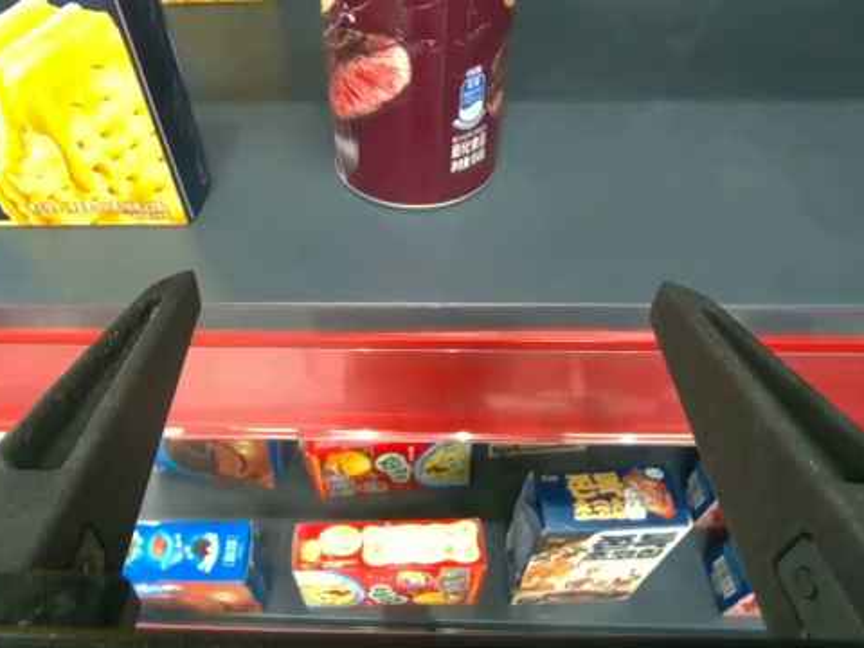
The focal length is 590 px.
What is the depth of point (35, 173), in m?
0.216
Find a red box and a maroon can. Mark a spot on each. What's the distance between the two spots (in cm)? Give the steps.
Red box: at (396, 560), depth ≈ 45.5 cm
Maroon can: at (416, 51), depth ≈ 18.8 cm
Gap across the image ≈ 26.7 cm
Depth gap = 45.5 - 18.8 = 26.7 cm
Straight-line distance = √(gap across the image² + depth gap²) = √(26.7² + 26.7²) = 37.8 cm
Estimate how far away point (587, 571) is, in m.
0.456
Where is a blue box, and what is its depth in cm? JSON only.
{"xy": [195, 569], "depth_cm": 44.6}
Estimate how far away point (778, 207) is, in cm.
22.6
